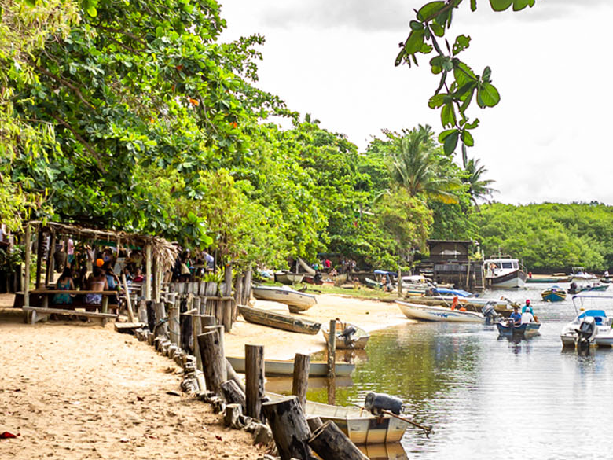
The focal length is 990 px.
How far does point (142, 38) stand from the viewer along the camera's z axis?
17053 millimetres

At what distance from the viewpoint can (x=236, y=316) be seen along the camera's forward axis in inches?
1433

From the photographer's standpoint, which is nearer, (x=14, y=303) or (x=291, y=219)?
(x=14, y=303)

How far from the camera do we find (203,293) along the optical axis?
107 feet

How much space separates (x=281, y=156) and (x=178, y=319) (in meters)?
20.4

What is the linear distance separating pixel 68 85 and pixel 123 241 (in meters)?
7.90

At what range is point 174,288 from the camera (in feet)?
100

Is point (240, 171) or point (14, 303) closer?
point (14, 303)

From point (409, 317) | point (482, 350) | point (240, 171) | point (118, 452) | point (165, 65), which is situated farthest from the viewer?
point (409, 317)

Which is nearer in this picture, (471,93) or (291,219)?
(471,93)

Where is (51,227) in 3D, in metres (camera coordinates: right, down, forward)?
(-5.54, -0.05, 21.38)

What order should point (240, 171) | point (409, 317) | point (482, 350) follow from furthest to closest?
point (409, 317), point (482, 350), point (240, 171)

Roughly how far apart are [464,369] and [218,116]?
15148 millimetres

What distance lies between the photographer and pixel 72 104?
16936 mm

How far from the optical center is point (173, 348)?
54.9 ft

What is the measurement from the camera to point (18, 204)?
52.4 ft

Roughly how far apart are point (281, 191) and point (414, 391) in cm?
1310

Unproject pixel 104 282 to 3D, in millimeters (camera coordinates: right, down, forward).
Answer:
(-4886, 1273, 23772)

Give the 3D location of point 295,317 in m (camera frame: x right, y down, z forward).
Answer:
(-0.39, 3.19, 36.03)

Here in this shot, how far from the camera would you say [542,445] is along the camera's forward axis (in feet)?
63.3

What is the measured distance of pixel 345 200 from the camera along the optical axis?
55.3 meters

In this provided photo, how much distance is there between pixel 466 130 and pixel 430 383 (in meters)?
24.4

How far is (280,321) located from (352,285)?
114 ft
